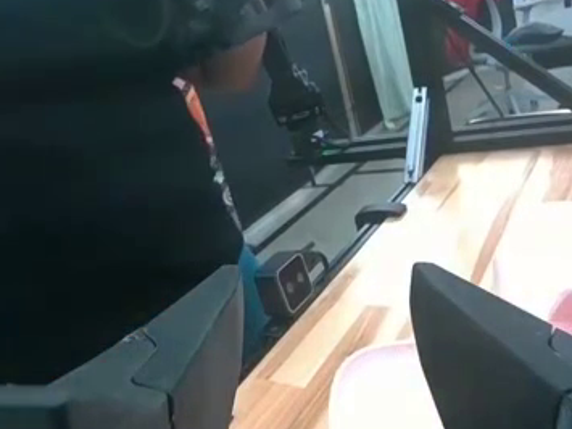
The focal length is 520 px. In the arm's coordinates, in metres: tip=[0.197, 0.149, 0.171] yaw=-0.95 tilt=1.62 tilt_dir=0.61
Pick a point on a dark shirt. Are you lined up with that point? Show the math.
Dark shirt: at (4, 141)
Spot straight below the gripper: below the picture
Gap right in the picture ~ -0.242 m
Gap up in the picture ~ 0.322 m
Picture right, in the arm's axes = (cos(yaw), sin(yaw)) = (cos(-0.95), sin(-0.95)) = (0.582, -0.813)
Picture up, in the arm's axes = (-sin(yaw), cos(yaw)) = (0.813, 0.582)
Move = gap right * picture right + gap up * picture up = -0.242 * (0.582, -0.813) + 0.322 * (0.813, 0.582) = (0.121, 0.384) m
Target = tip + move = (0.197, 0.149) + (0.121, 0.384) = (0.318, 0.533) m
Length of the move = sqrt(0.121**2 + 0.384**2) = 0.403 m
Lined up (within 0.02 m)? 0.403 >= 0.02, so no
